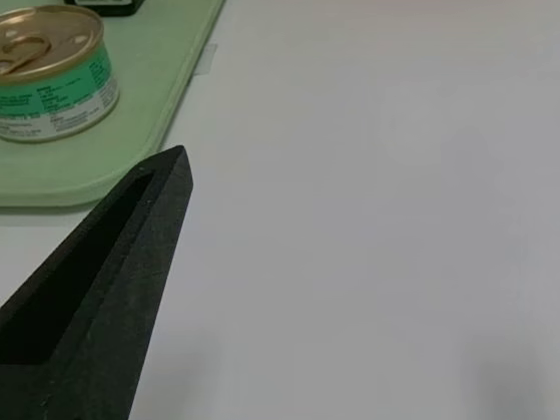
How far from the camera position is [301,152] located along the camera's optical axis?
0.293 m

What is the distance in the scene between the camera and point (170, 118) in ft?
1.058

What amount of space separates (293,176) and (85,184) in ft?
0.275

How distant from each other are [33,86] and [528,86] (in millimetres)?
228

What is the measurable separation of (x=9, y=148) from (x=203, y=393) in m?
0.167

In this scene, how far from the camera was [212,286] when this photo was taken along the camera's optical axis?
0.244 m

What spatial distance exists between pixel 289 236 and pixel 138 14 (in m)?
0.210

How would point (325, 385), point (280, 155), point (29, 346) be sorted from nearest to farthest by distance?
point (29, 346)
point (325, 385)
point (280, 155)

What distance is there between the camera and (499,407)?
19.3cm

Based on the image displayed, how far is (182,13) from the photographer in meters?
0.398

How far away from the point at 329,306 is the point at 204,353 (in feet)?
0.146

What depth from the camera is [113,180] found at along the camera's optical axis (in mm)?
273

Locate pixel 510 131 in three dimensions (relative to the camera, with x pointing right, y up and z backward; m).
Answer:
(0.107, 0.036, -0.289)

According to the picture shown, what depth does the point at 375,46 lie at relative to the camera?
13.89 inches

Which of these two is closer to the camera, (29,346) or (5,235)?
(29,346)

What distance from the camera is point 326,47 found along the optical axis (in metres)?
0.358

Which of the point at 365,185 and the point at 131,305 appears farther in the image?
the point at 365,185

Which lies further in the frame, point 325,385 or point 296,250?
point 296,250

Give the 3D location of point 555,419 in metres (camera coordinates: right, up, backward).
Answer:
(0.083, -0.064, -0.188)

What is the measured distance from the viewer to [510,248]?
0.238m

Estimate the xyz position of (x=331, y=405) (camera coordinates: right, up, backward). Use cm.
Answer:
(1.6, -6.0, -20.3)

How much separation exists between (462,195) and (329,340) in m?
0.087

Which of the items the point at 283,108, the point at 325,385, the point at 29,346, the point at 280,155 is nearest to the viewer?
the point at 29,346
